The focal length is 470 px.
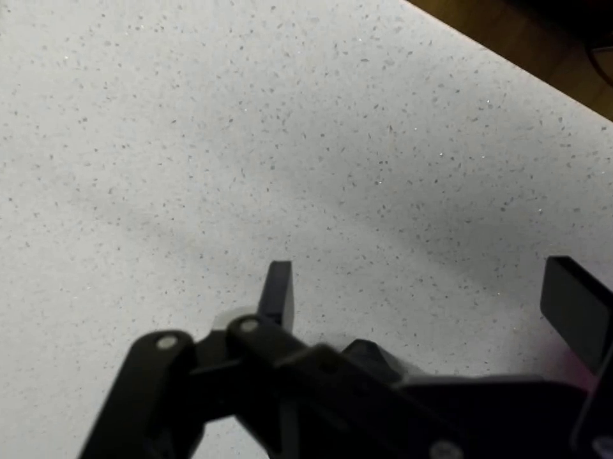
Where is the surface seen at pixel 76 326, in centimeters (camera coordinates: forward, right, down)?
(40.0, -19.1, 8.1)

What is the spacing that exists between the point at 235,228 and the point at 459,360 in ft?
0.637

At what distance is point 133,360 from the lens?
10.4 centimetres

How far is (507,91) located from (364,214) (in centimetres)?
11.7

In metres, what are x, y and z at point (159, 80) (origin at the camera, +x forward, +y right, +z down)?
(0.313, -0.096, -0.098)

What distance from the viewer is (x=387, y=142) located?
0.984 feet

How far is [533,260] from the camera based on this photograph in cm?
31.1

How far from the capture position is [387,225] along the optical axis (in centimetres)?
32.0

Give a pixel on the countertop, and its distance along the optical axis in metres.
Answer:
(224,153), 0.323 metres

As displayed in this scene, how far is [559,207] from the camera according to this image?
0.968 ft

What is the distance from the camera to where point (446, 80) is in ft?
0.920

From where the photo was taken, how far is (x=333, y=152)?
1.013 feet

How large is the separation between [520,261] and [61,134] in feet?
1.087

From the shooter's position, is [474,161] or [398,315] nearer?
[474,161]

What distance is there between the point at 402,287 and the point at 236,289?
0.410 feet

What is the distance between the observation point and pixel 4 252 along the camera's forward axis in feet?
1.264

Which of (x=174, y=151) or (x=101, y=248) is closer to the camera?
(x=174, y=151)

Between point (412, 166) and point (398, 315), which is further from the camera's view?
point (398, 315)
